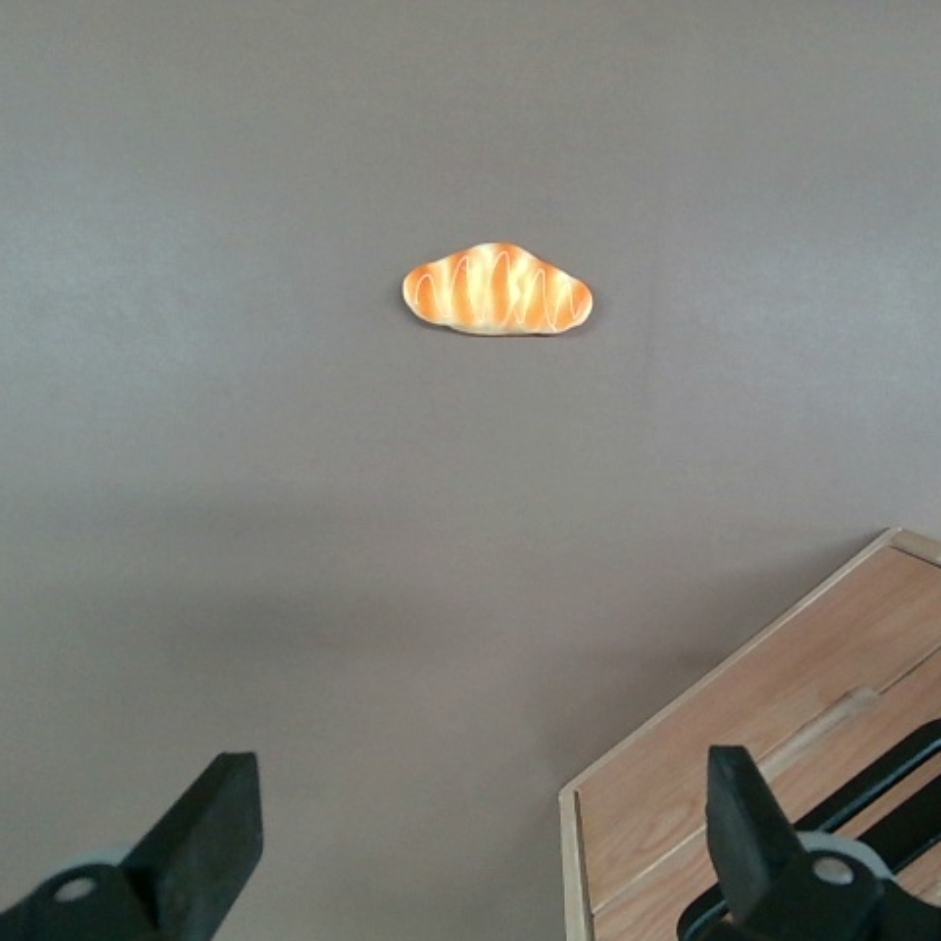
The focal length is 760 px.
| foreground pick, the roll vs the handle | handle |
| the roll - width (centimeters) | 6 |
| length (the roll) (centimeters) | 13 |
